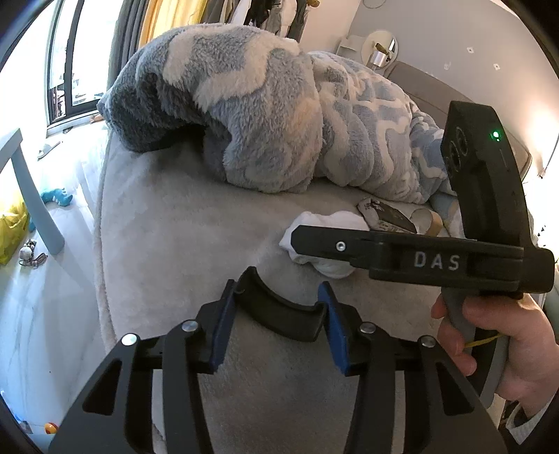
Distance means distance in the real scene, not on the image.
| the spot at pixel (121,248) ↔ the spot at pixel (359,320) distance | 16.0 cm |
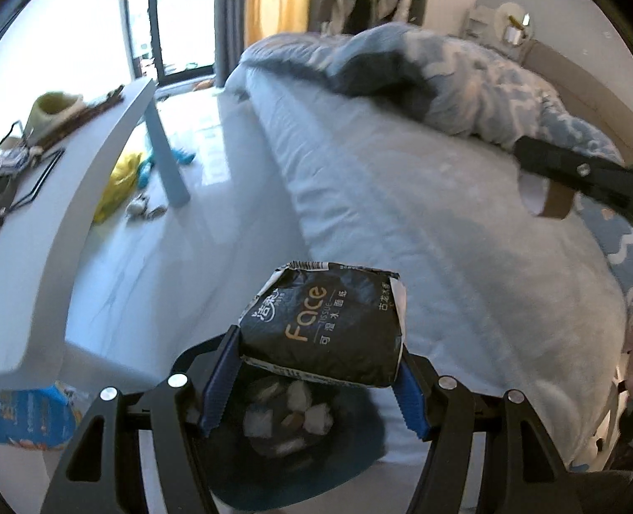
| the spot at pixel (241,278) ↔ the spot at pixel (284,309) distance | 56.9 cm |
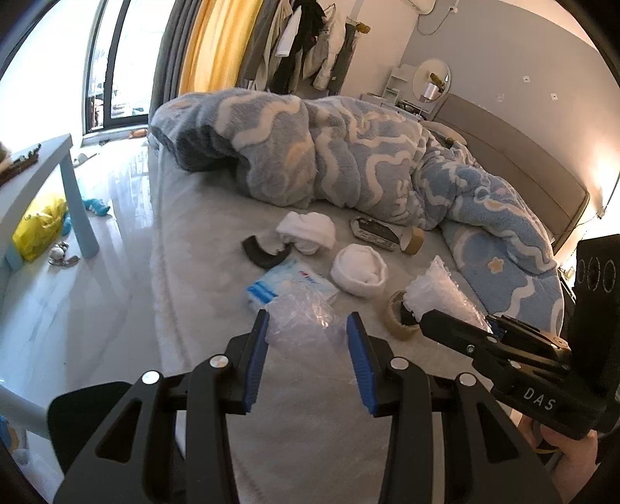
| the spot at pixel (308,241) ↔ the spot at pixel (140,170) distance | 135.2 cm |
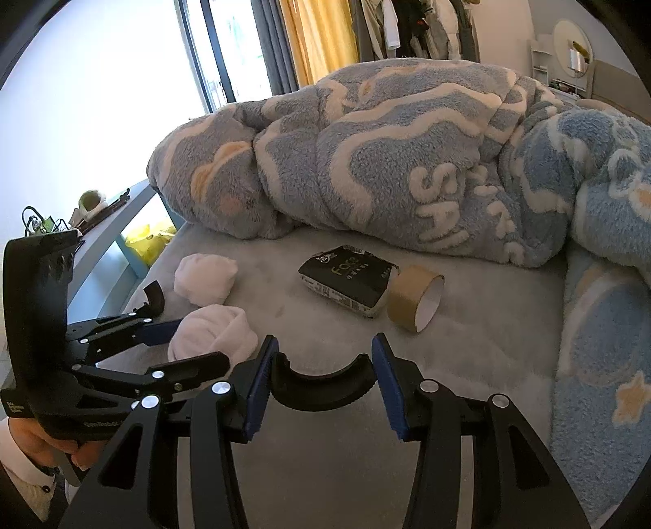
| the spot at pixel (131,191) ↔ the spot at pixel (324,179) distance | 81.0 cm |
